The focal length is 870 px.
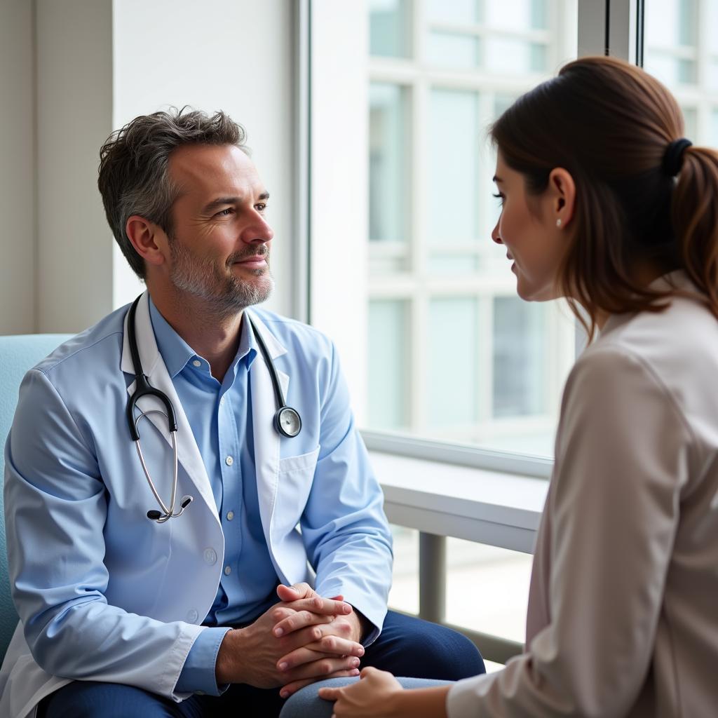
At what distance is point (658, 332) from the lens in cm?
86

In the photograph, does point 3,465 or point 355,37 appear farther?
point 355,37

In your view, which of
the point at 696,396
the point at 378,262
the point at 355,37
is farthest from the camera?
the point at 378,262

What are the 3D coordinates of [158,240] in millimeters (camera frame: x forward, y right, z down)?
(1614, -369, -219)

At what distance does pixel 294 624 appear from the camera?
4.33 ft

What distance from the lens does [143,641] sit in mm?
1312

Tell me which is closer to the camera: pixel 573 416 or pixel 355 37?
pixel 573 416

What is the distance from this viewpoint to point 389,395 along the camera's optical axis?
6.46 m

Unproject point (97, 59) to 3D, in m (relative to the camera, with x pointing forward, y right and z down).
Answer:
(2.04, -0.61, -0.70)

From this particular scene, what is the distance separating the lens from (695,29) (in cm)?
367

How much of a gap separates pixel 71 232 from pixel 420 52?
513 cm

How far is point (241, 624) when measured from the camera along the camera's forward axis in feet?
4.94

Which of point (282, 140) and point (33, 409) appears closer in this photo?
point (33, 409)

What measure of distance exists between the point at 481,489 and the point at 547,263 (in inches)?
37.8

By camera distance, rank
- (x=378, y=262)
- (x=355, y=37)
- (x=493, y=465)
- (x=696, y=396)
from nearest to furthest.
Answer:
(x=696, y=396) → (x=493, y=465) → (x=355, y=37) → (x=378, y=262)

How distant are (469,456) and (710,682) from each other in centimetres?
130

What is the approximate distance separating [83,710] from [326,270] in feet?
5.02

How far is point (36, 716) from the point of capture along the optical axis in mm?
1326

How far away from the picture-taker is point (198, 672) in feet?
4.28

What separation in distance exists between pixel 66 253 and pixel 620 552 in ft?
5.75

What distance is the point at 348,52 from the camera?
2570mm

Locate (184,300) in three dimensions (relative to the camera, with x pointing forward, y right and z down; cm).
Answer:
(159, -32, -11)

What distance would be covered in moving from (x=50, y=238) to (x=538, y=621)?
1.72 metres
